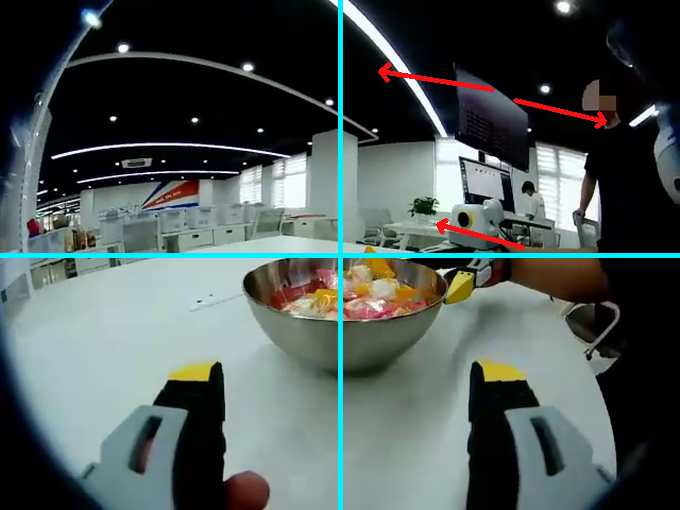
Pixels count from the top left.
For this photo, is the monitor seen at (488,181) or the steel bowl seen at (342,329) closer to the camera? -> The steel bowl.
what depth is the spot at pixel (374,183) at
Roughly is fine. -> 17 feet.
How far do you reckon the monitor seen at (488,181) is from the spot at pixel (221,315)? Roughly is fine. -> 4 feet.
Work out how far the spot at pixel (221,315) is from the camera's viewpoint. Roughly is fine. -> 1 foot.
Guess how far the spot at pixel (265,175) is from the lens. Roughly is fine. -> 20 feet.
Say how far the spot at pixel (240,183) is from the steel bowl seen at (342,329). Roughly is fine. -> 24 feet.
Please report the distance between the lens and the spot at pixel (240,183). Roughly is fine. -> 20 feet.
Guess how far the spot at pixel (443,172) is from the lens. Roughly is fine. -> 14 feet.
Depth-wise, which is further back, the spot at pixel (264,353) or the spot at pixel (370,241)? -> The spot at pixel (370,241).
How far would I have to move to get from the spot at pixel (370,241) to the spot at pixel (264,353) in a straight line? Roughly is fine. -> 11 feet.
